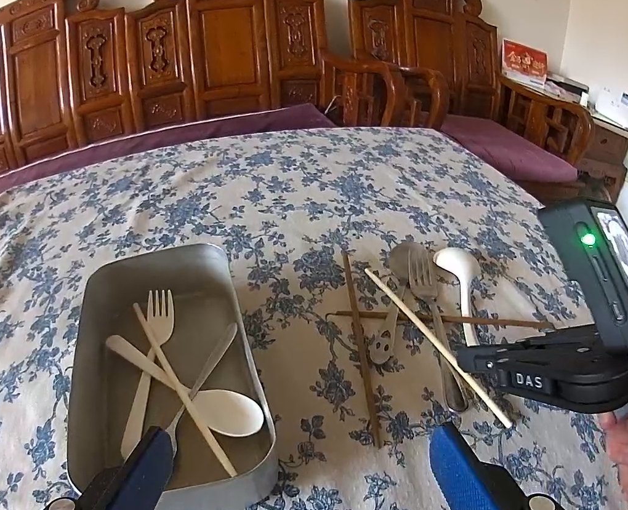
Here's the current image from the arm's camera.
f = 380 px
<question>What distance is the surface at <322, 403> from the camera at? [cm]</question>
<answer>25.2 cm</answer>
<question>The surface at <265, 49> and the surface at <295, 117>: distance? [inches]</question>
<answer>12.1 in</answer>
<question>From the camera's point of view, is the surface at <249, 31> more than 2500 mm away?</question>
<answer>no</answer>
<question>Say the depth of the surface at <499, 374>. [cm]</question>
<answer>18.1 cm</answer>
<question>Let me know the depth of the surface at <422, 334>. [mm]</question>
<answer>311 mm</answer>
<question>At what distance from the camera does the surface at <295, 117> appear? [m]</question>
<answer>1.196 m</answer>
